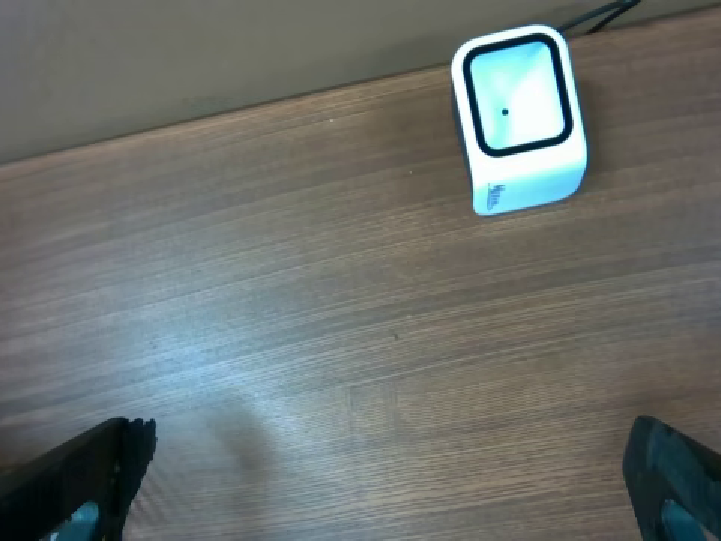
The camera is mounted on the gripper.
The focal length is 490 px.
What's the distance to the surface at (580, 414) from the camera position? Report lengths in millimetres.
369 mm
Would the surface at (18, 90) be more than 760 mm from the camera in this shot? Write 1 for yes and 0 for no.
0
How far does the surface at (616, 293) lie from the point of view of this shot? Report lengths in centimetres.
38.8 cm
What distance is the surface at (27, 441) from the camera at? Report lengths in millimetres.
449 mm
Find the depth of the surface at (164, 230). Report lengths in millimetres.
481 mm
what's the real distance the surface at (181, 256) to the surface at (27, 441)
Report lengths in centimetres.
21.2 cm
